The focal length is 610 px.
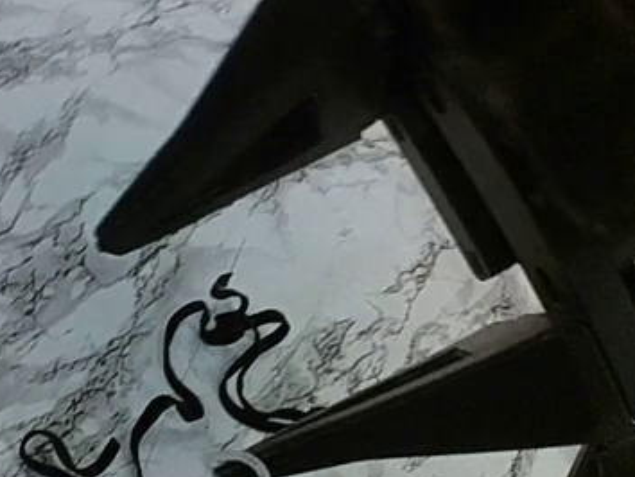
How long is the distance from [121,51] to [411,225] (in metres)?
0.252

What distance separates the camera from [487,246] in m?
0.141

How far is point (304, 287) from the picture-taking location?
1.238ft

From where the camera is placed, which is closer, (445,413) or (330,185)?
(445,413)

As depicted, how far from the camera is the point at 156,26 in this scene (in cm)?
43.0

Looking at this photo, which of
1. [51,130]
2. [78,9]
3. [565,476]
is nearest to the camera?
[51,130]

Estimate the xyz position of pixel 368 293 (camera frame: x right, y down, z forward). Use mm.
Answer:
(35, 37, 407)

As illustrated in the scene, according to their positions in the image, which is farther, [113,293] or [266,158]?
[113,293]

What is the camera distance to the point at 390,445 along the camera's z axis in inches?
4.33

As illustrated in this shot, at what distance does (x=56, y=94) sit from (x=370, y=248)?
23.7 cm

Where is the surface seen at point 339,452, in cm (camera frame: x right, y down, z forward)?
(0.5, 4.2, 11.3)

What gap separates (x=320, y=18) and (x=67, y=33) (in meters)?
0.338

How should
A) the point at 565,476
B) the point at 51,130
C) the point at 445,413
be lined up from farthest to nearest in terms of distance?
the point at 565,476 > the point at 51,130 > the point at 445,413

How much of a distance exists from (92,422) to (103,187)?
137 millimetres

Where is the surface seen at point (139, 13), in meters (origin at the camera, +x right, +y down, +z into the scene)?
(-0.131, -0.173, 0.426)

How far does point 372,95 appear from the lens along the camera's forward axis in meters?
0.136

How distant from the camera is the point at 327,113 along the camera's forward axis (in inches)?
5.24

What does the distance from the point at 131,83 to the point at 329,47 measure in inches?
12.37

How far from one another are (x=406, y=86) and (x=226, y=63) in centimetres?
4.6

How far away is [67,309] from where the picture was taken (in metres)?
0.285

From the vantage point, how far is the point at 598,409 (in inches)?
3.83

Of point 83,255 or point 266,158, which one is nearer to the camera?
point 266,158

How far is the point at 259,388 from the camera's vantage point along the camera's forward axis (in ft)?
1.063
